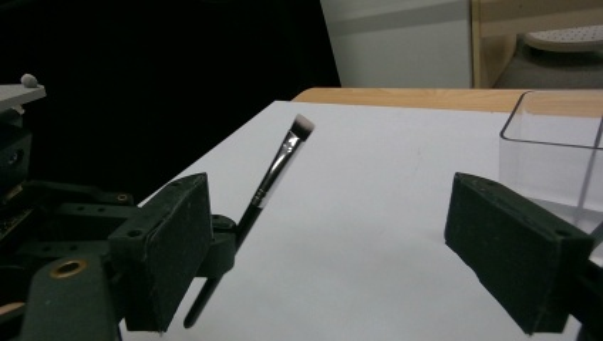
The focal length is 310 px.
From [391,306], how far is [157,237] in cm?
21.1

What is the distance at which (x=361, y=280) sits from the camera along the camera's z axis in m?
0.256

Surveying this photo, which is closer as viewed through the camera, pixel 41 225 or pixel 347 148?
pixel 41 225

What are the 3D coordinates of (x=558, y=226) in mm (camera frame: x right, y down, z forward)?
(55, 12, 65)

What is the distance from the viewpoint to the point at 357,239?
0.953 ft

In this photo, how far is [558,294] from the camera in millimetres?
64

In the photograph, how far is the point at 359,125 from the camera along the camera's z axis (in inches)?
17.85

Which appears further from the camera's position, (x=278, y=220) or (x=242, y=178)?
(x=242, y=178)

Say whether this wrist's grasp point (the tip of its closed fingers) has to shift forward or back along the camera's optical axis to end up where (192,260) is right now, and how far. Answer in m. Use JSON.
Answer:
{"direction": "back", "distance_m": 0.027}

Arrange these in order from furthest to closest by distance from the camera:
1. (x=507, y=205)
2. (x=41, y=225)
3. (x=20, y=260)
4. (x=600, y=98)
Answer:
1. (x=600, y=98)
2. (x=41, y=225)
3. (x=20, y=260)
4. (x=507, y=205)

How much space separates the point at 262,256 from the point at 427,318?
16.2 cm

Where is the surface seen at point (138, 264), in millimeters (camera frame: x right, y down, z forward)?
(-33, 19, 63)

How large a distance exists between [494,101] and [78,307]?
0.492 meters

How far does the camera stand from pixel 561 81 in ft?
4.388

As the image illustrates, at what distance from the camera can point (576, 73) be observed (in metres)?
1.347

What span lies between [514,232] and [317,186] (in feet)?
0.996

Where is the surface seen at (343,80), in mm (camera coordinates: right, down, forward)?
(248, -523, 1801)

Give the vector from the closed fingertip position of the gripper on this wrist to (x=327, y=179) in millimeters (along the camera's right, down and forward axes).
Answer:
(24, 5, 267)

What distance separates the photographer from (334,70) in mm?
1535

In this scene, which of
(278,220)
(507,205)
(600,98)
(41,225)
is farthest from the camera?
(278,220)

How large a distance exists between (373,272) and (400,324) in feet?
0.157

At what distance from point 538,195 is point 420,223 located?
10.2 cm

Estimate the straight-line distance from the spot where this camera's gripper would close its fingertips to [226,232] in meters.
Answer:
0.072

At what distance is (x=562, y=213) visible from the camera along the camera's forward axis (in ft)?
0.629

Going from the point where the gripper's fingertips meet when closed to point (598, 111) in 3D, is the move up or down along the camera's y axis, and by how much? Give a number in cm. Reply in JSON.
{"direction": "up", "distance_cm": 4.4}

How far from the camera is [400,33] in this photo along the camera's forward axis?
4.677 feet

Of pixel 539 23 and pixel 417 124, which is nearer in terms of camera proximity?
pixel 417 124
